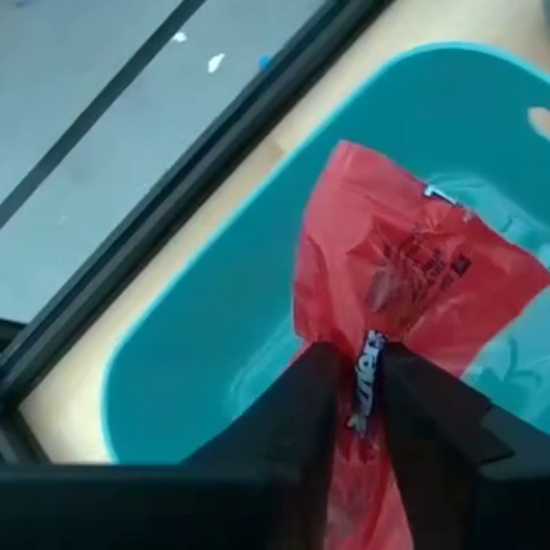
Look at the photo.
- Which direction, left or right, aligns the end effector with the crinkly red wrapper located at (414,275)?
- My answer: right.
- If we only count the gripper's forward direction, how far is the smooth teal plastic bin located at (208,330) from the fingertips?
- 10.2 cm forward.
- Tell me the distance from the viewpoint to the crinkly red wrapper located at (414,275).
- 10.7 cm from the camera.
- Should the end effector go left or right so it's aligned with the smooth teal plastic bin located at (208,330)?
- Looks like left.
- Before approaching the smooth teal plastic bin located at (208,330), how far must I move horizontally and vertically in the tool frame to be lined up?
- It's 5.9 cm left and 4.0 cm down in the gripper's frame.
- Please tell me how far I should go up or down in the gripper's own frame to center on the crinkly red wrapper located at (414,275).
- Looks like 2.0 cm up.
